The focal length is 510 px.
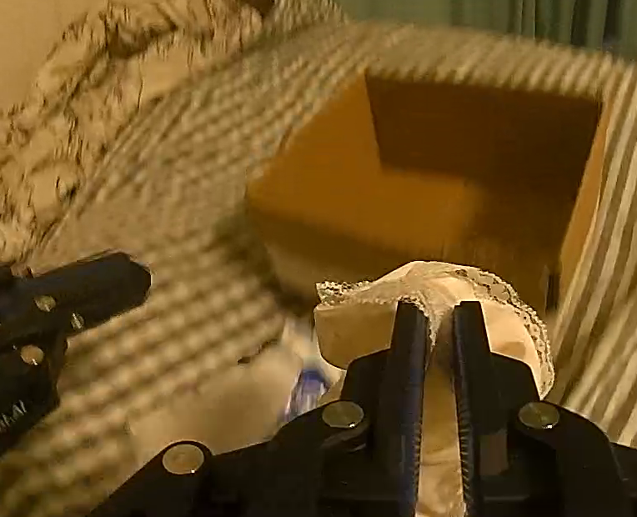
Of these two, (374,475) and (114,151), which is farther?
(114,151)

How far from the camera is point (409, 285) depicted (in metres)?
0.132

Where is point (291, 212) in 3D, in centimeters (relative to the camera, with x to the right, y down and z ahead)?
(-1.8, -2.9, 33.2)

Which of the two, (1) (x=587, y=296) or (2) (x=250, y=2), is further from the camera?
(2) (x=250, y=2)

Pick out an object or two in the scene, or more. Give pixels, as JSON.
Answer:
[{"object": "cream lace-edged cloth", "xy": [437, 288]}]

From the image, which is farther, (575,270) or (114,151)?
(114,151)

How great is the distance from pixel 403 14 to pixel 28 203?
1.281 metres

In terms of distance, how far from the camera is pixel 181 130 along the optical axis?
53.1 centimetres

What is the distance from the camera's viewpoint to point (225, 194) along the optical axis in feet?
1.607

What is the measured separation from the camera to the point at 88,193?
54.3cm

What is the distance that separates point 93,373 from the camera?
0.308 m

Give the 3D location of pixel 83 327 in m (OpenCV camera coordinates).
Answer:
(-0.084, 0.026, 0.169)

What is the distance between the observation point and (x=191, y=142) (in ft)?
1.717

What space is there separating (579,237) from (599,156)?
7.7 cm

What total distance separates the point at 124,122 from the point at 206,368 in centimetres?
35.9

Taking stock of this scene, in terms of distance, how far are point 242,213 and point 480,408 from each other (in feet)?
1.323

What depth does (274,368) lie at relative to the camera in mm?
343

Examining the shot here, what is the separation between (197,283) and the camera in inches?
15.36
